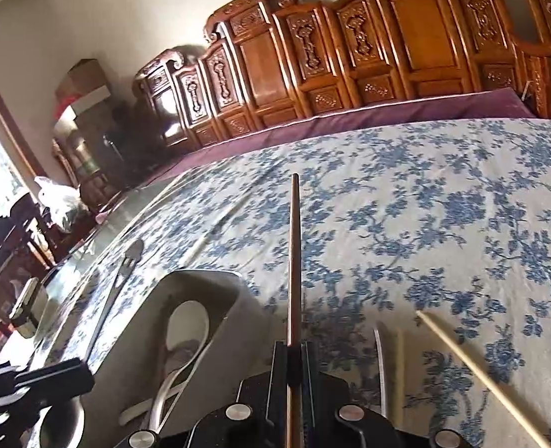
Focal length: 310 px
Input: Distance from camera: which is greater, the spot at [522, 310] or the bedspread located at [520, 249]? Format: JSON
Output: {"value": "bedspread located at [520, 249]"}
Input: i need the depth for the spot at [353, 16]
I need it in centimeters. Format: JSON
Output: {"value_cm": 98.7}
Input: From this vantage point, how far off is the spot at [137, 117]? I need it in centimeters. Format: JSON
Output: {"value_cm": 186.1}
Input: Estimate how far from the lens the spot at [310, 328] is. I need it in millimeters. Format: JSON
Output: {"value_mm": 245}
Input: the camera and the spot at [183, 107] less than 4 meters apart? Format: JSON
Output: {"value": true}
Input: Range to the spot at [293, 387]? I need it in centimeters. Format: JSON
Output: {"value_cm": 10.2}
